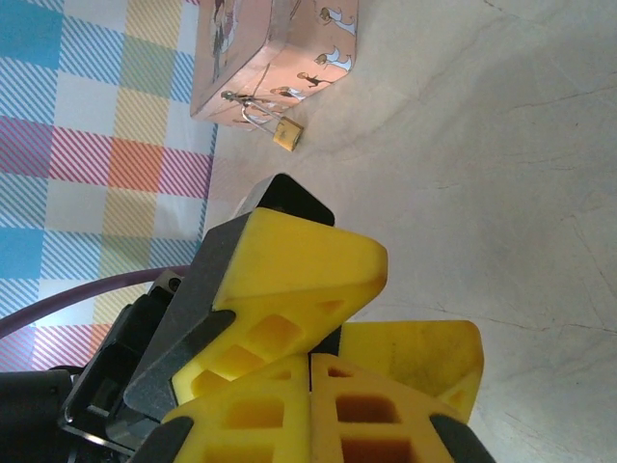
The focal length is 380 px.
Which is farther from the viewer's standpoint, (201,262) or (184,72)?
(184,72)

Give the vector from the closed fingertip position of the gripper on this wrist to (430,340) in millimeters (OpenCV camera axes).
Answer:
(37, -2, 22)

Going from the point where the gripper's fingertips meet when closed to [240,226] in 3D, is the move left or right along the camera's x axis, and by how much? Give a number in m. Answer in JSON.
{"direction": "left", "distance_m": 0.018}

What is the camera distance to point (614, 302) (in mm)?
167

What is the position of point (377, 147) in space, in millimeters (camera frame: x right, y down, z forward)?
(60, -70, 309)

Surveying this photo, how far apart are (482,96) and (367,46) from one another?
13.9cm

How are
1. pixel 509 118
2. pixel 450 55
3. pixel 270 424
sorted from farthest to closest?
pixel 450 55 → pixel 509 118 → pixel 270 424

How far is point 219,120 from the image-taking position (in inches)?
19.32

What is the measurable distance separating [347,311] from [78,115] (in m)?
0.705

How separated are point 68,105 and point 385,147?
576 millimetres

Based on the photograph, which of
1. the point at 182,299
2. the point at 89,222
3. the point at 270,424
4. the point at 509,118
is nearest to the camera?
the point at 270,424

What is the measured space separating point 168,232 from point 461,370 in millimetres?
715

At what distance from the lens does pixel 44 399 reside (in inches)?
6.23

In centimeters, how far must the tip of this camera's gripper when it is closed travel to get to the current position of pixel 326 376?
1.6

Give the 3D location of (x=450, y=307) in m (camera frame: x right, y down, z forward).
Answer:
(0.093, 0.047, 0.238)

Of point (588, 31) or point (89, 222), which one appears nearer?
point (588, 31)

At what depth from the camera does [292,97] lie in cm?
41.2

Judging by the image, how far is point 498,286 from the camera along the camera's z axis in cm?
21.3

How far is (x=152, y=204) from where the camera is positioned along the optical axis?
2.363ft

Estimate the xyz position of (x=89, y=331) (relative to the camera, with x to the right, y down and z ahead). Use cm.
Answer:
(-40.7, 18.7, 71.2)

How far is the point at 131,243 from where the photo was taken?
71.6 cm

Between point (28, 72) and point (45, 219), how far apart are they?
23.4cm

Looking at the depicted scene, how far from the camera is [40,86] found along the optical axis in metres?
0.600

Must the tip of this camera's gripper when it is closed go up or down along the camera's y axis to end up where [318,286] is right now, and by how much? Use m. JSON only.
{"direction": "up", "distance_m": 0.023}

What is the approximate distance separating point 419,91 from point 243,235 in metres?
0.230

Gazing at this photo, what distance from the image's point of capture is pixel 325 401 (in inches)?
2.67

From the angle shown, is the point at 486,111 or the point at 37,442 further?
the point at 486,111
